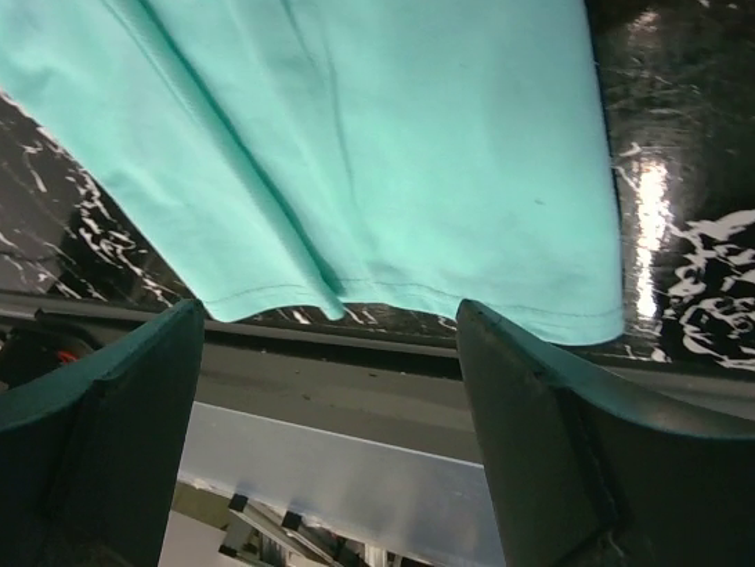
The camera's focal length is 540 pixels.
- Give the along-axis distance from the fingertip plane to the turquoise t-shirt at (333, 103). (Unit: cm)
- around 7.8 cm
